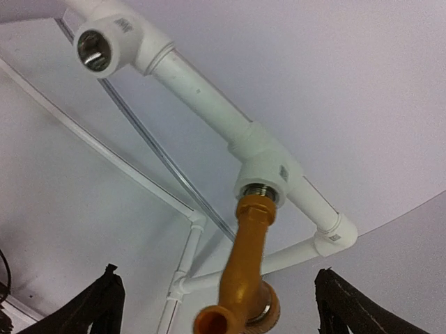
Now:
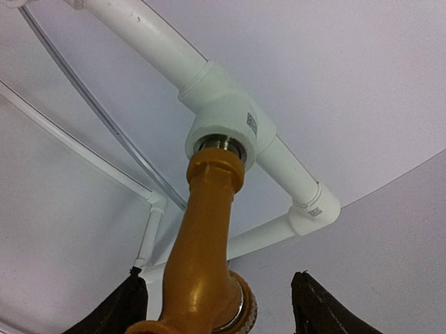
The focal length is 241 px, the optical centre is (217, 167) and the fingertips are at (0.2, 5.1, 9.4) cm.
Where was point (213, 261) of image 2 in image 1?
[252, 272]
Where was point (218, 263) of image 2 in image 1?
[255, 274]
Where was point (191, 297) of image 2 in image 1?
[237, 294]
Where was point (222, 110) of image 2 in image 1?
[262, 164]
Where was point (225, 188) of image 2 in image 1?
[262, 224]
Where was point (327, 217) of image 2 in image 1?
[346, 242]
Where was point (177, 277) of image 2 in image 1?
[228, 282]
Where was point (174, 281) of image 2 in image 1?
[227, 284]
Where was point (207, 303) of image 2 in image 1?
[247, 299]
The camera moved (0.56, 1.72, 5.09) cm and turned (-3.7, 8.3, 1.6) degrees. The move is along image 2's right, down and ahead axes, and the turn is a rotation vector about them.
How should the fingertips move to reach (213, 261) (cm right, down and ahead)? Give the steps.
Same point in image 1: (252, 272)
Lens distortion: small
Corrected for the turn = (252, 272) rotated by (3.7, -8.3, -1.6) degrees = (219, 252)
Shift in y = 252 - 261 = -9 px, too small to triangulate
Depth ≈ 8.6 cm
Right of the camera = (x - centre x) × depth / focal length = (213 - 217) × 8.6 / 241 = -0.1 cm
Down from the camera = (y - centre y) × depth / focal length = (261 - 167) × 8.6 / 241 = 3.4 cm
Offset = (right, down, depth) - fingertips = (-0.1, 3.4, 8.6) - (0.2, 5.1, 9.4) = (-0.3, -1.7, -0.8) cm
Between the fingers? maybe
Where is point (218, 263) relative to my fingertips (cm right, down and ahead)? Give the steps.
Same point in image 1: (255, 274)
Lens distortion: too large to triangulate
Depth ≈ 8.7 cm
Right of the camera ≈ 0.0 cm
Down from the camera ≈ 3.7 cm
Offset = (right, down, depth) - fingertips = (0.0, 3.7, 8.7) - (0.2, 5.1, 9.4) = (-0.2, -1.4, -0.7) cm
Between the fingers? maybe
